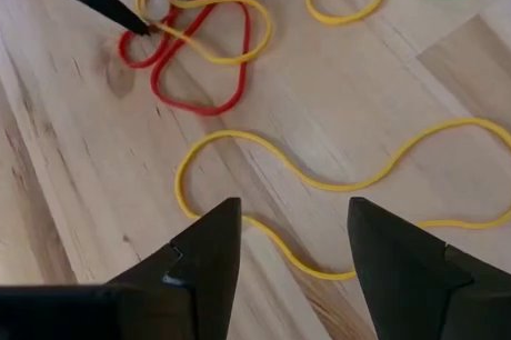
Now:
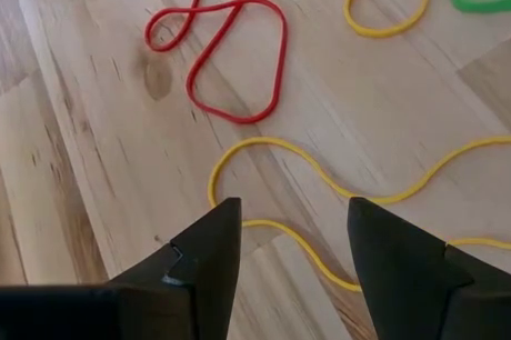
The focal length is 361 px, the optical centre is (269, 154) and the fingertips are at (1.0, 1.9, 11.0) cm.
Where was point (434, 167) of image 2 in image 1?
[399, 152]
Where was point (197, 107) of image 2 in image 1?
[161, 103]
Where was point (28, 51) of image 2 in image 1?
out of view
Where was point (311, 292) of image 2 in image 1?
[282, 283]
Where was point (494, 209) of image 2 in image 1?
[458, 190]
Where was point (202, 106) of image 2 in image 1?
[166, 101]
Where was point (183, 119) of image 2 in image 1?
[148, 115]
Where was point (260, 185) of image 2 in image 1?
[227, 178]
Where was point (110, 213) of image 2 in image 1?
[76, 216]
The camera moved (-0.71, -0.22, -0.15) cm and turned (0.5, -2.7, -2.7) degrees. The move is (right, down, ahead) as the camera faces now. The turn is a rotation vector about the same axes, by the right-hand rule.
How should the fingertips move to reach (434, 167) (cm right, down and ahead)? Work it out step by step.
Same point in image 1: (399, 152)
Lens distortion: small
With the camera's turn undone = (399, 152) rotated by (-0.5, 2.7, 2.7) degrees = (418, 162)
Disparity in x = 418 - 434 = -16 px
Pixels from centre = 418 - 269 = 149 px
Depth = (focal length * move right - pixels from centre * move ahead) / disparity = (361 * (-0.71) - 149 * (-0.15)) / (-16) = (-256.31 - (-22.35)) / (-16) = -233.96 / (-16) = 14.6 cm
Right of the camera = (x - centre x) * depth / focal length = (434 - 269) * 14.6 / 361 = 6.7 cm
Down from the camera = (y - centre y) * depth / focal length = (167 - 154) * 14.6 / 361 = 0.5 cm
Offset = (right, down, depth) - fingertips = (6.7, 0.5, 14.6) - (1.0, 1.9, 11.0) = (5.7, -1.4, 3.6) cm
Between the fingers? no
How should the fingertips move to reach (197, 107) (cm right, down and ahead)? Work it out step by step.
Same point in image 1: (161, 103)
Lens distortion: small
With the camera's turn undone = (161, 103) rotated by (-0.5, 2.7, 2.7) degrees = (182, 102)
Disparity in x = 182 - 197 = -15 px
Pixels from centre = 182 - 269 = -87 px
Depth = (focal length * move right - pixels from centre * move ahead) / disparity = (361 * (-0.71) - (-87) * (-0.15)) / (-15) = (-256.31 - 13.05) / (-15) = -269.36 / (-15) = 18.0 cm
Right of the camera = (x - centre x) * depth / focal length = (197 - 269) * 18.0 / 361 = -3.6 cm
Down from the camera = (y - centre y) * depth / focal length = (107 - 154) * 18.0 / 361 = -2.3 cm
Offset = (right, down, depth) - fingertips = (-3.6, -2.3, 18.0) - (1.0, 1.9, 11.0) = (-4.6, -4.2, 7.0) cm
Between the fingers? no
